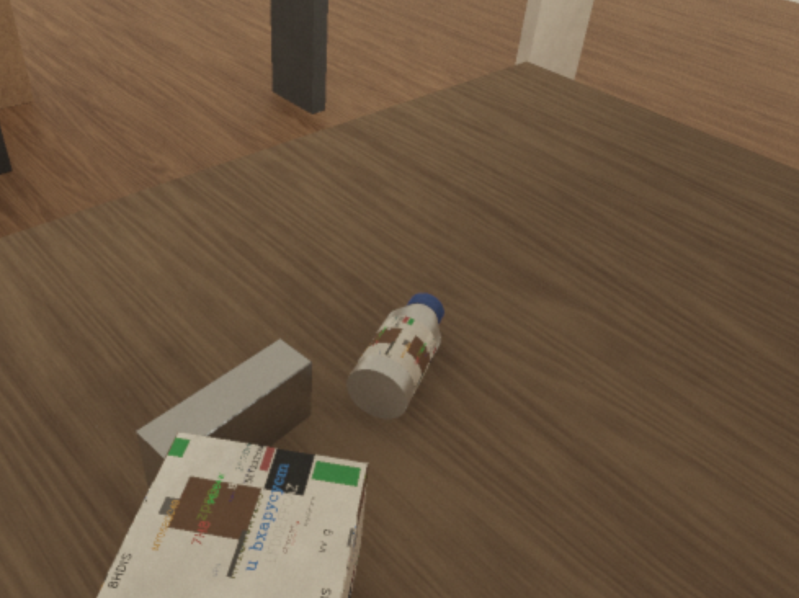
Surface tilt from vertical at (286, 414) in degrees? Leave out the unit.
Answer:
0
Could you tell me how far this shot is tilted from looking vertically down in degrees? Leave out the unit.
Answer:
50
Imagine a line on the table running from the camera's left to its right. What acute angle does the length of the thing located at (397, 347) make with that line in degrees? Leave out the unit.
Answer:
68
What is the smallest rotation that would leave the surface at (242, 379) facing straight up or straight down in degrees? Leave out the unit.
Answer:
0
